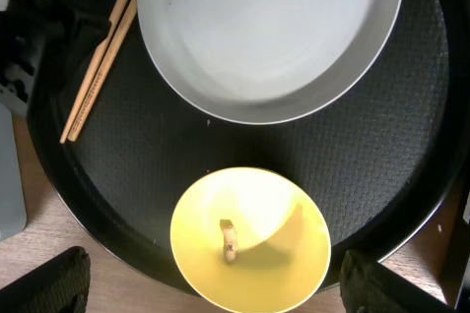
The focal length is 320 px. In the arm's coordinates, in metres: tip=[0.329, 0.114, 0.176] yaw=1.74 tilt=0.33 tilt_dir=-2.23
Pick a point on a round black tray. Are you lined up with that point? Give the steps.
Round black tray: pixel (371, 153)
Spot straight below the gripper: (263, 150)
Offset right in the picture ~ 0.084 m
Offset up in the picture ~ 0.003 m
Picture right, in the arm's axes = (cos(yaw), sin(yaw)) = (cos(1.74), sin(1.74)) = (-0.168, 0.986)
Picture up, in the arm's axes = (-sin(yaw), cos(yaw)) = (-0.986, -0.168)
Move = offset right * picture right + offset up * picture up = 0.084 * (-0.168, 0.986) + 0.003 * (-0.986, -0.168) = (-0.017, 0.082) m
New position = tip + move = (0.329, 0.114) + (-0.017, 0.082) = (0.312, 0.196) m
Length of the move = sqrt((-0.017)**2 + 0.082**2) = 0.084 m
Lined up (within 0.02 m)? 0.084 >= 0.02, so no
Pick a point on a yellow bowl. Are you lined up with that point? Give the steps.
Yellow bowl: pixel (260, 285)
Spot straight below the gripper: (263, 150)
Offset right in the picture ~ 0.003 m
Offset up in the picture ~ -0.105 m
Picture right, in the arm's axes = (cos(yaw), sin(yaw)) = (cos(1.74), sin(1.74)) = (-0.168, 0.986)
Picture up, in the arm's axes = (-sin(yaw), cos(yaw)) = (-0.986, -0.168)
Move = offset right * picture right + offset up * picture up = 0.003 * (-0.168, 0.986) + (-0.105) * (-0.986, -0.168) = (0.103, 0.021) m
New position = tip + move = (0.329, 0.114) + (0.103, 0.021) = (0.432, 0.135) m
Length of the move = sqrt(0.103**2 + 0.021**2) = 0.105 m
Lined up (within 0.02 m)? 0.105 >= 0.02, so no
